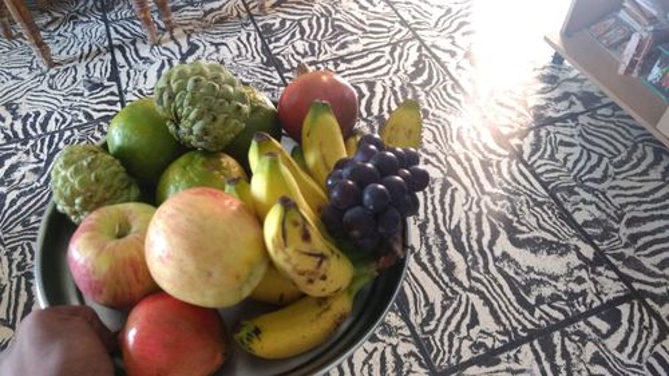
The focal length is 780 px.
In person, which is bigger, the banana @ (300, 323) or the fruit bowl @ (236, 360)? the fruit bowl
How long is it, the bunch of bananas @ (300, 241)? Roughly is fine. ~20 cm
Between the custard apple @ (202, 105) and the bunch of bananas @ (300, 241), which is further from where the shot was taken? the custard apple
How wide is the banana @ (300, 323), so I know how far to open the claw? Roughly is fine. ~4 cm
